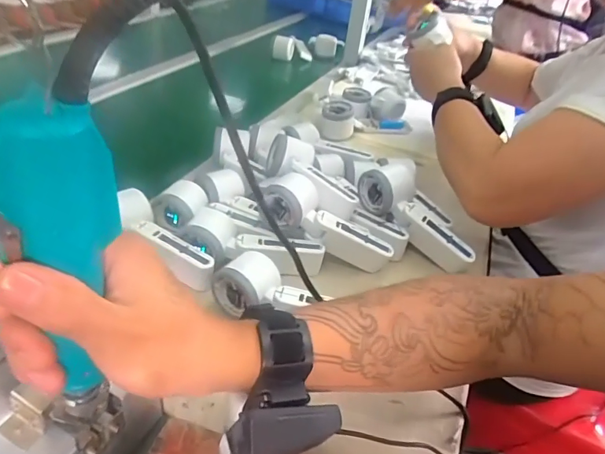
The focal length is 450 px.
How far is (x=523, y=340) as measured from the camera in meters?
0.334

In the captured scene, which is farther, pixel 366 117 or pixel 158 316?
pixel 366 117

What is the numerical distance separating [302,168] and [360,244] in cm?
12.2

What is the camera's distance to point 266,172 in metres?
0.625

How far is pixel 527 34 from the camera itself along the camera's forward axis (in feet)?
4.463

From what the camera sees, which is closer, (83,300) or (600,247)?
(83,300)

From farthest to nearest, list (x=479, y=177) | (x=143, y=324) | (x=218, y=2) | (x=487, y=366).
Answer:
(x=218, y=2), (x=479, y=177), (x=487, y=366), (x=143, y=324)

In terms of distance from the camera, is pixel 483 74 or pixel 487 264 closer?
pixel 487 264

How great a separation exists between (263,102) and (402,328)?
41.29 inches

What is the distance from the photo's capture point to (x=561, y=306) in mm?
307

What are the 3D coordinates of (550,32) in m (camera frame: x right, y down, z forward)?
(0.742, -0.584, 1.376)

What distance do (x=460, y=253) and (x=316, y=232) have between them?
176 mm

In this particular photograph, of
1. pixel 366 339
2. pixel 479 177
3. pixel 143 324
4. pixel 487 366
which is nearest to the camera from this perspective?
pixel 143 324

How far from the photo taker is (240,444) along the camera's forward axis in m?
0.261

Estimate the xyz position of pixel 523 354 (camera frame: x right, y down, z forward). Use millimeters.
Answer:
(161, 93, 335)

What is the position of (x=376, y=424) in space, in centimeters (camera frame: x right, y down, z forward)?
(6.4, 17.1, 39.5)

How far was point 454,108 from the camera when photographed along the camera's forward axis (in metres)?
0.586

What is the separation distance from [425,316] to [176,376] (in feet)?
0.578

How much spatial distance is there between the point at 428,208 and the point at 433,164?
8.36 inches

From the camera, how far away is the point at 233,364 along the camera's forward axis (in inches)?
10.47

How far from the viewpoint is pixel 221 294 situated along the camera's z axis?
18.62 inches

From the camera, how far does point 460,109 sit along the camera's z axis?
1.911ft

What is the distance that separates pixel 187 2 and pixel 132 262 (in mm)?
1859
